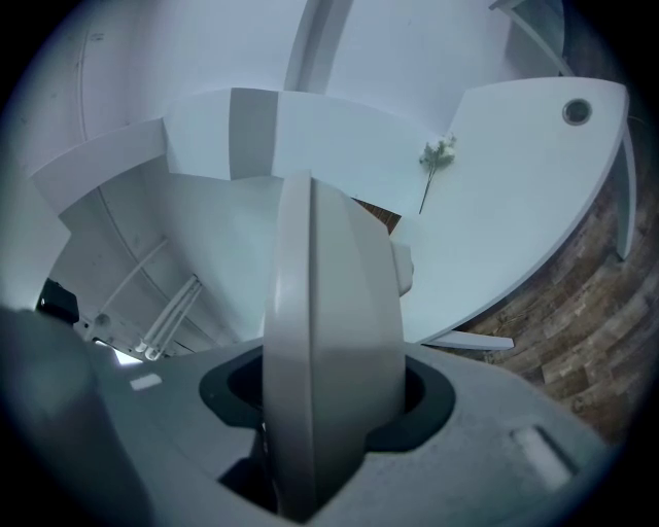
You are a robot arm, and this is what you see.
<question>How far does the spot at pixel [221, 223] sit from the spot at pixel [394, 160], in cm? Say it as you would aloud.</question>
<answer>One hundred twenty-two centimetres</answer>
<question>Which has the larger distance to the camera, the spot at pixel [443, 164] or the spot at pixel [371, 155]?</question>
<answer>The spot at pixel [371, 155]</answer>
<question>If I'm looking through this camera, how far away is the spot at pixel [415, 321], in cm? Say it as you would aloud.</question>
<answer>Forty centimetres</answer>
